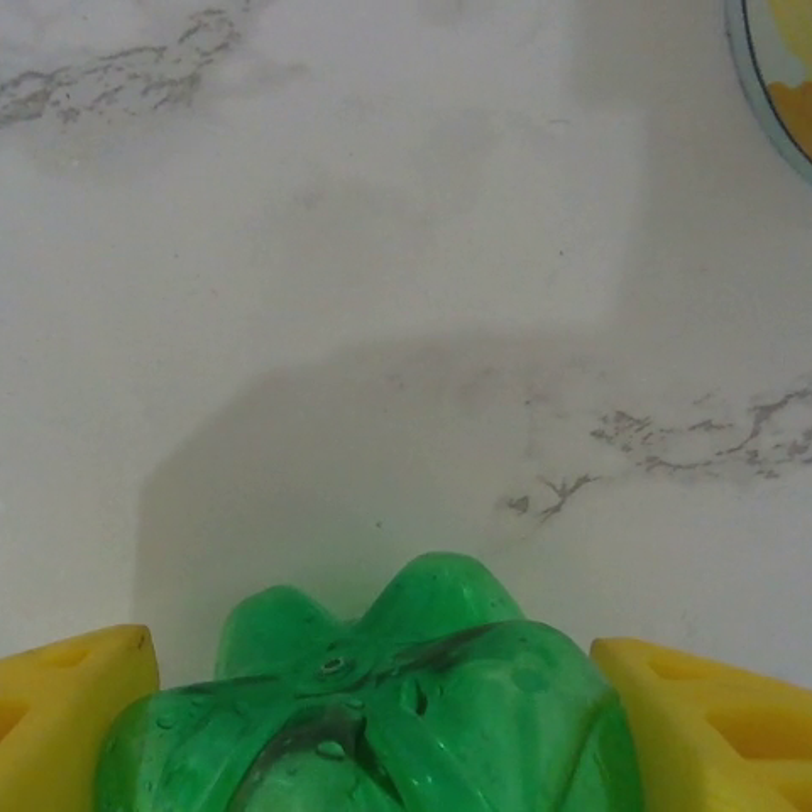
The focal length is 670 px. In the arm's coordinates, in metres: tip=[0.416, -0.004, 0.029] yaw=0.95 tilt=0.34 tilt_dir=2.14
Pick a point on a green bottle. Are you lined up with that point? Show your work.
Green bottle: pixel (449, 702)
Spot straight below the gripper: (359, 616)
Offset right in the picture ≈ 0.005 m
Offset up in the picture ≈ 0.010 m, after correcting for the viewing angle (in raw pixels, the point is below the landing spot)
Picture right, in the arm's axes = (cos(yaw), sin(yaw)) = (cos(0.95), sin(0.95)) = (0.582, 0.813)
Picture up, in the arm's axes = (-sin(yaw), cos(yaw)) = (-0.813, 0.582)
Move = offset right × picture right + offset up × picture up = 0.005 × (0.582, 0.813) + 0.010 × (-0.813, 0.582) = (-0.005, 0.010) m
New position = tip + move = (0.416, -0.004) + (-0.005, 0.010) = (0.411, 0.006) m
Length of the move = √((-0.005)² + 0.010²) = 0.011 m
Lined up (within 0.02 m)? 0.011 < 0.02, so yes
